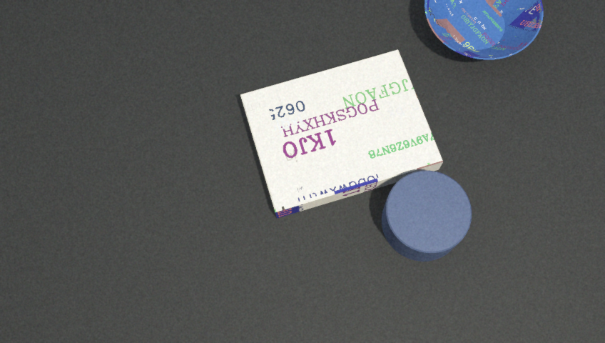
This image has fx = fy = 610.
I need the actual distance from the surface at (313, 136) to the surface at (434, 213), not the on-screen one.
9.9cm.

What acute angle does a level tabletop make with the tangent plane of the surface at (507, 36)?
47 deg.

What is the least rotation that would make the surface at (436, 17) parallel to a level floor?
48 deg.

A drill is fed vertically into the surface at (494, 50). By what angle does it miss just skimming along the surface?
43 deg.

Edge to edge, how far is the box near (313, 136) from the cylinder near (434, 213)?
0.5cm.

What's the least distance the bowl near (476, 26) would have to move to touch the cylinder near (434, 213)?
9.1cm.

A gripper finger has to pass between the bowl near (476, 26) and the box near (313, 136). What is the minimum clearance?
2.8cm.

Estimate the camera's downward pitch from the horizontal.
71 deg.

